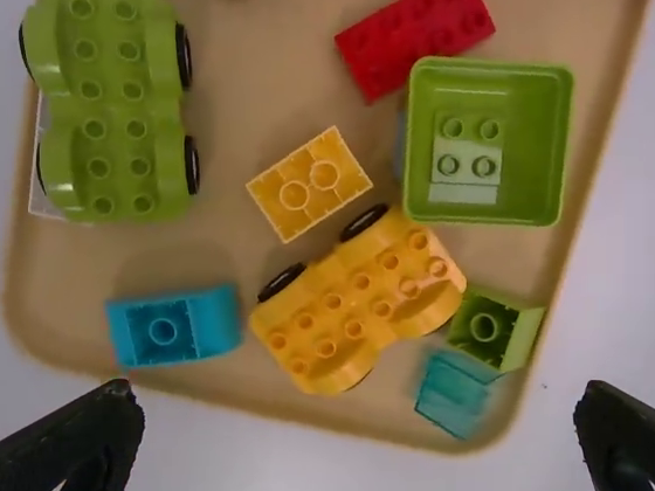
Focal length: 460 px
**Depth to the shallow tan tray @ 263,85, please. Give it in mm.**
Approx. 222mm.

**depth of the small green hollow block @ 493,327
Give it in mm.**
Approx. 224mm.

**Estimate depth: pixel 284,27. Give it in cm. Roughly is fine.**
Approx. 22cm.

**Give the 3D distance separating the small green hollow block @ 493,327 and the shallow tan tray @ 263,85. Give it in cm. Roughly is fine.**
Approx. 16cm.

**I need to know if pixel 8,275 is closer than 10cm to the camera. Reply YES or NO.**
NO.

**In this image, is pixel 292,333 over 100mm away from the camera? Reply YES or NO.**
YES.

